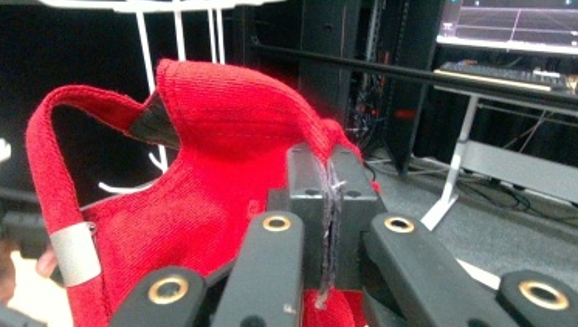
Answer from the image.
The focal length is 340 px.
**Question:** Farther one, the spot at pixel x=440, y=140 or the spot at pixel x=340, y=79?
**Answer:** the spot at pixel x=440, y=140

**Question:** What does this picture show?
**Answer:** A dark gripper is holding a piece of red fabric with a strap, in a room with a desk, a keyboard and a screen in the background.

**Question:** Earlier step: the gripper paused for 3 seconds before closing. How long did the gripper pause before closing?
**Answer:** 3 seconds

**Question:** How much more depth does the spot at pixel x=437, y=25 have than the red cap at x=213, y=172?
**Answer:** approximately 1.37 metres

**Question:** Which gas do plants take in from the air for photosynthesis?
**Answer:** Carbon dioxide

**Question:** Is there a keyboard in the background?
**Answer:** Yes, there is a keyboard on the desk in the background.

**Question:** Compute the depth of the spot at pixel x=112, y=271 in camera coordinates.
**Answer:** approximately 0.14 metres

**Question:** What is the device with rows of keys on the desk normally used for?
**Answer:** It is used for typing text and commands into a computer.

